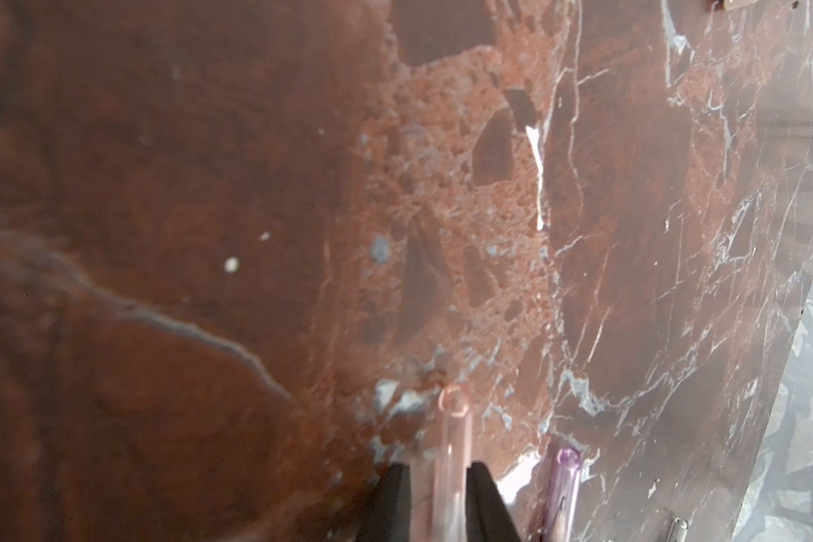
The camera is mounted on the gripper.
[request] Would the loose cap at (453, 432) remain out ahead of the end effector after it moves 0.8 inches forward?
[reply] no
